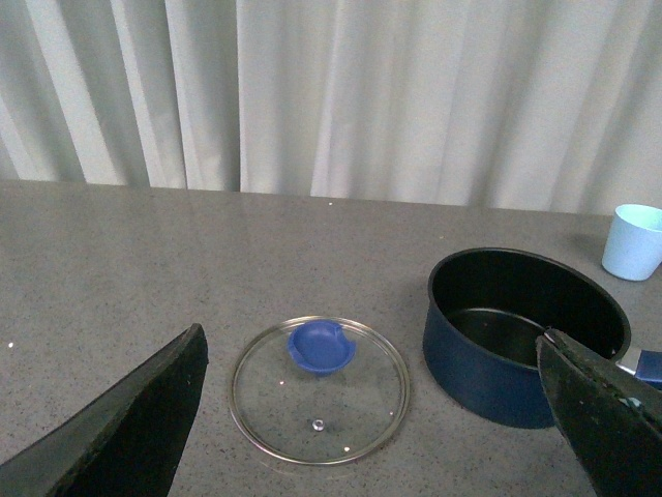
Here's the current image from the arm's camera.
Operator: What's the distance between point (419, 166) and point (477, 381)?
[A] 43.9 cm
[B] 82.6 cm
[C] 23.3 cm
[D] 155.5 cm
Robot: [A] 43.9 cm
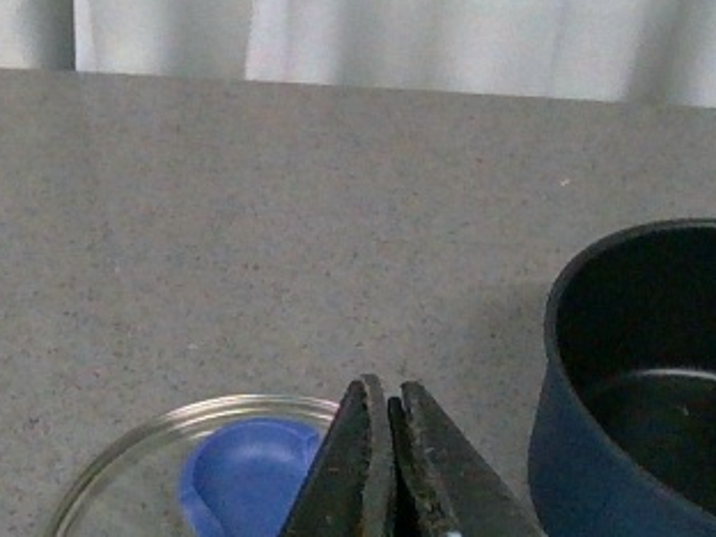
Operator: What's the distance between point (418, 499) and point (659, 517)?
[A] 38.6 cm
[B] 22.9 cm
Robot: [B] 22.9 cm
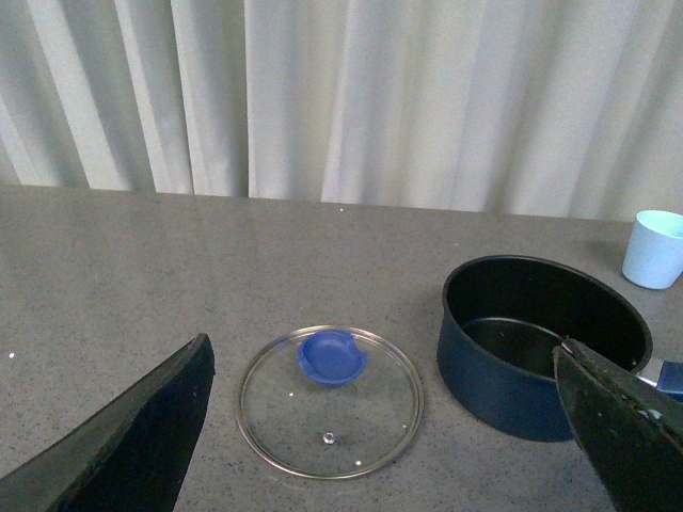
Operator: What's the distance between point (177, 203) and point (378, 289)?
[A] 22.9 cm
[B] 12.6 cm
[C] 41.5 cm
[D] 75.4 cm
Robot: [C] 41.5 cm
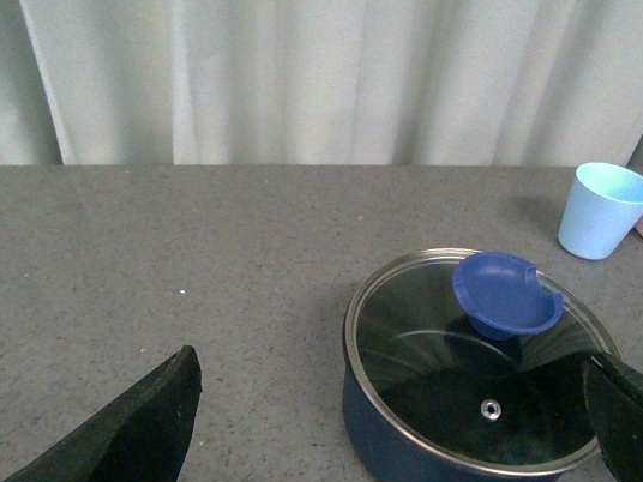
Operator: What's the distance between point (224, 451) and point (217, 336)?
[A] 7.2 cm
[B] 10.4 cm
Robot: [B] 10.4 cm
